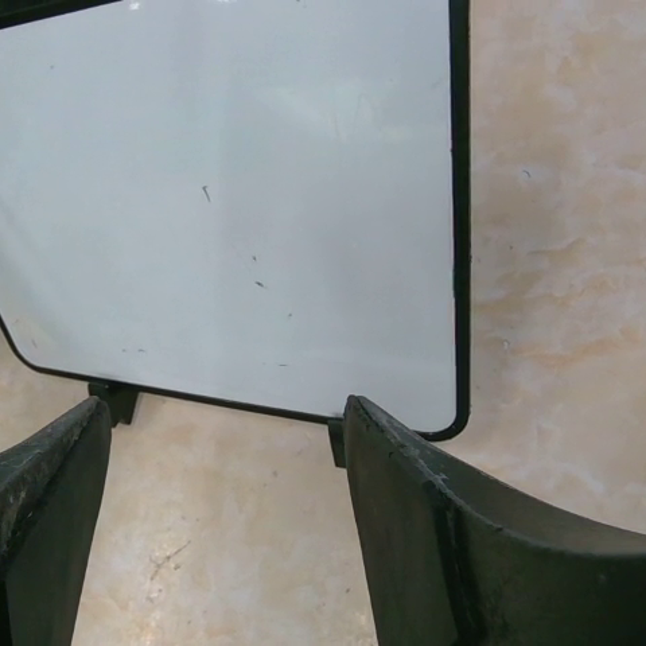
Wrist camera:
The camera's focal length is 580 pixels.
> If this photo were cropped to just its right half, would most of the whiteboard at (189, 148) survive the crop?
No.
> If a hand at the photo's centre retreats from the whiteboard at (189, 148), does it go left or right?
Right.
